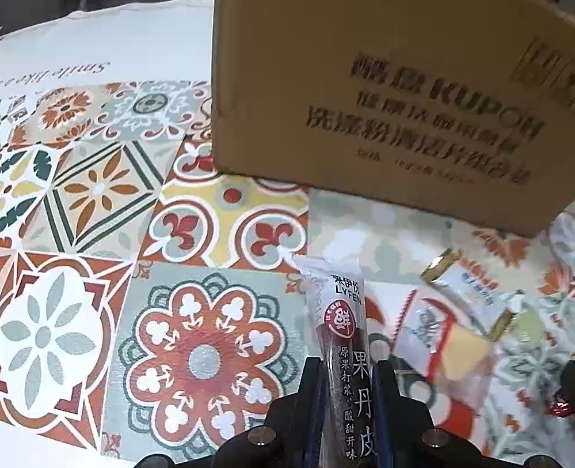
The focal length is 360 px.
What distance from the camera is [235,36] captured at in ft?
0.47

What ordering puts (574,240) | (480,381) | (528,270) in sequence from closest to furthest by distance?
(480,381) < (528,270) < (574,240)

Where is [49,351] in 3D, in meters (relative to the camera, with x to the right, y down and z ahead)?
(-0.122, 0.052, 0.141)

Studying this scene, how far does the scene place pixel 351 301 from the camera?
12.5cm

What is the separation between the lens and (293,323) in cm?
16.3

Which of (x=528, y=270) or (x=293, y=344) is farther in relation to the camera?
(x=528, y=270)

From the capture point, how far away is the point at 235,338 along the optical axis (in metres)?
0.16

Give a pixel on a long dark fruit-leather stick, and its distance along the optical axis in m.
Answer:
(347, 350), 0.112 m

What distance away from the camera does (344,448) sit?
0.09 metres

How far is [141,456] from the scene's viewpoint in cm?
11.9

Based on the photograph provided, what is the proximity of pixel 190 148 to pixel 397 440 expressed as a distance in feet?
0.71

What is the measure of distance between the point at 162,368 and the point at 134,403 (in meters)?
0.02

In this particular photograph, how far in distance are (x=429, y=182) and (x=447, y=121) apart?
0.04 meters

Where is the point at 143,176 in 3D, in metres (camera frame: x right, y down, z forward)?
(-0.094, -0.039, 0.215)

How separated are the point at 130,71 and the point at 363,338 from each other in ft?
1.10

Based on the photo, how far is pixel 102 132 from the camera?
0.795ft

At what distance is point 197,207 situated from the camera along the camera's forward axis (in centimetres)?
20.2

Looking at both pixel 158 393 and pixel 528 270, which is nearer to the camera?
pixel 158 393
